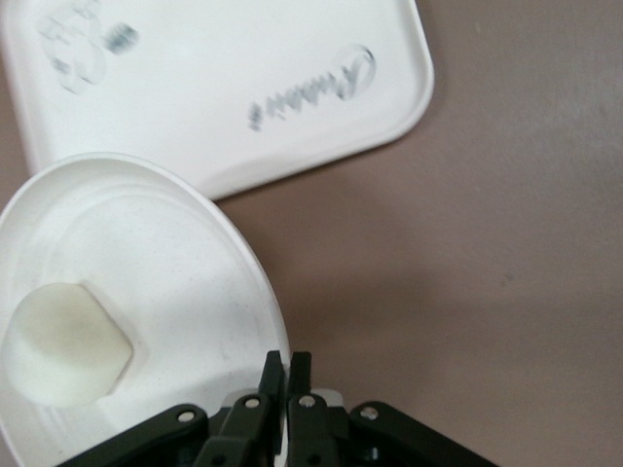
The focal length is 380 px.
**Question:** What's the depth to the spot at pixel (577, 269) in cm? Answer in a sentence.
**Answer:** The image puts the spot at pixel (577, 269) at a depth of 19 cm.

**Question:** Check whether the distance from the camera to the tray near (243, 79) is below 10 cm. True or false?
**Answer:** false

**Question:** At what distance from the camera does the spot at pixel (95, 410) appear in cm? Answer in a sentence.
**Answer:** In this image, the depth of the spot at pixel (95, 410) is roughly 22 cm.

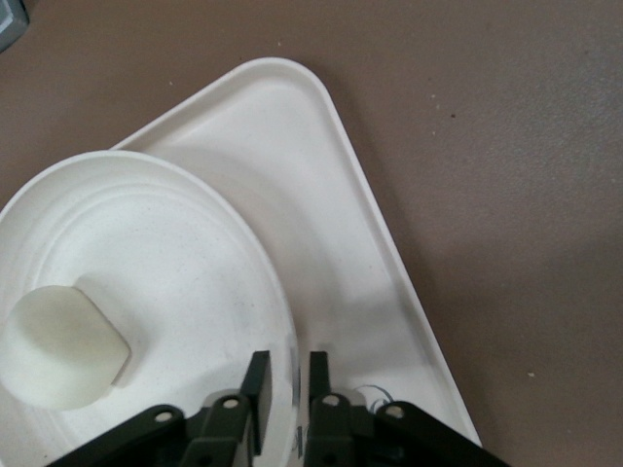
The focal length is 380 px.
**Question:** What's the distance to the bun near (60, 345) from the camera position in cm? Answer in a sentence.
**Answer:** In camera coordinates, the bun near (60, 345) has a depth of 18 cm.

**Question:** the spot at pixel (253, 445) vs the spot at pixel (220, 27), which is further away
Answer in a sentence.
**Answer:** Between the spot at pixel (253, 445) and the spot at pixel (220, 27), the object deeper in the scene is the spot at pixel (220, 27).

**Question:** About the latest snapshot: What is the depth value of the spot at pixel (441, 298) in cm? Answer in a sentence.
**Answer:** Relative to the camera, the spot at pixel (441, 298) sits at a depth of 16 cm.

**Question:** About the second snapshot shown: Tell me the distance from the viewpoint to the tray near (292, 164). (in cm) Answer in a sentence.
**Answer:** The camera is separated from the tray near (292, 164) by 18 cm.

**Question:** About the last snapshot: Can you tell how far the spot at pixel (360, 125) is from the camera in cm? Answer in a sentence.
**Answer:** From where the picture was taken, the spot at pixel (360, 125) is about 17 cm away.

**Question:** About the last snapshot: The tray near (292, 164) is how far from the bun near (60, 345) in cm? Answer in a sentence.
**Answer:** The distance of the bun near (60, 345) from the tray near (292, 164) is about 14 cm.

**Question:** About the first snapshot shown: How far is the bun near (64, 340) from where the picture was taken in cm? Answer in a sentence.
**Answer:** The distance from the camera to the bun near (64, 340) is 20 cm.

